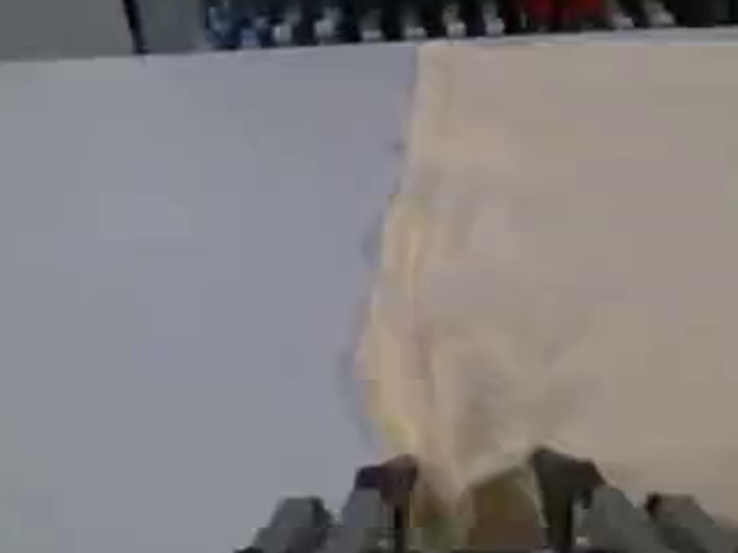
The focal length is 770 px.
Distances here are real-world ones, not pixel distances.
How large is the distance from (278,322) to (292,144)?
6.19 inches

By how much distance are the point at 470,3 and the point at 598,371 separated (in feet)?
3.93

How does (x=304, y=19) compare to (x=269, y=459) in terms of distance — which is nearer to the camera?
(x=269, y=459)

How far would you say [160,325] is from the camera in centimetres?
30.3

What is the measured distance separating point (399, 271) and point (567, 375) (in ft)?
0.29

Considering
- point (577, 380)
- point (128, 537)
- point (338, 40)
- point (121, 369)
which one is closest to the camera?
point (128, 537)

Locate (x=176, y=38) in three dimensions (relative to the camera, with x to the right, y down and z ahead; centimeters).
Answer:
(-32.7, -40.9, 135.3)

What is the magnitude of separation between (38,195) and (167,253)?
0.338ft

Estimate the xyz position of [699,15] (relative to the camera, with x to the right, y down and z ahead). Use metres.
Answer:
(0.563, -0.445, 1.264)

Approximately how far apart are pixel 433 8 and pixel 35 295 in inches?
45.26

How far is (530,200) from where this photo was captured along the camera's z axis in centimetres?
35.3

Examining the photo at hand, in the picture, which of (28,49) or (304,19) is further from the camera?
(28,49)

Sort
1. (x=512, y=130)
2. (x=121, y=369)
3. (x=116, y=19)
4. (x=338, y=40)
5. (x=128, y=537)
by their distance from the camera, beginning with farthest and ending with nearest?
(x=116, y=19), (x=338, y=40), (x=512, y=130), (x=121, y=369), (x=128, y=537)

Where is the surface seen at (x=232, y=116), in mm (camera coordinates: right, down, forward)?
(-80, -94, 462)

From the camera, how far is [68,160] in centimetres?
43.4

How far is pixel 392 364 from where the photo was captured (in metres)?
0.27

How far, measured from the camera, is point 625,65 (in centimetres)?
46.9

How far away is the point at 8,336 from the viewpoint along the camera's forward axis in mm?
308

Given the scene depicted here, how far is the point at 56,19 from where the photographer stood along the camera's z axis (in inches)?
76.21

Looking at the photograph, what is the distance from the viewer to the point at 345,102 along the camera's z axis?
46.4 cm

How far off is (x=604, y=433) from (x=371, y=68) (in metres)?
0.34

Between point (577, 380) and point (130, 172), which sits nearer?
point (577, 380)

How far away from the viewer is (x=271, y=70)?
52.3 centimetres
